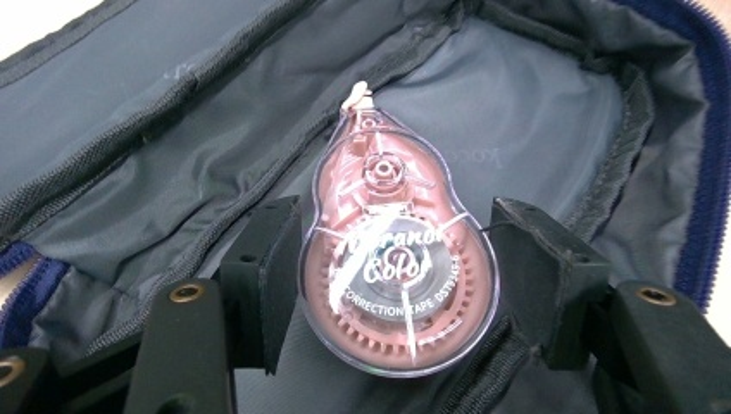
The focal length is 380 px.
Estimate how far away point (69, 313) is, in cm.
10.7
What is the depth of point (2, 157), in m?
0.117
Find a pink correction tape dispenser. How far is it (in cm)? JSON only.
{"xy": [399, 283], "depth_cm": 7.6}
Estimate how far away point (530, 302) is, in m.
0.083
